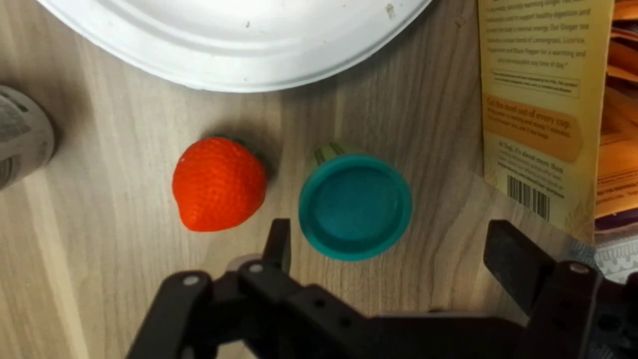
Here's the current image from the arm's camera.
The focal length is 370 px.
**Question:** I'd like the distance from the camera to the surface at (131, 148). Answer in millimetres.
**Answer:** It's about 193 mm away.

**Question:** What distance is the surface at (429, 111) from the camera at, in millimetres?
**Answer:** I'd estimate 204 mm.

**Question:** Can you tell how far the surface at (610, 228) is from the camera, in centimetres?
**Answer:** About 15.7 cm from the camera.

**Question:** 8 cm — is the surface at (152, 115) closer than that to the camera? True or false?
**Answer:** False

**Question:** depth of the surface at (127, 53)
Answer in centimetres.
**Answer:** The camera is 15.7 cm from the surface at (127, 53).

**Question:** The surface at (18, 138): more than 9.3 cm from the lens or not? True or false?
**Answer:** True

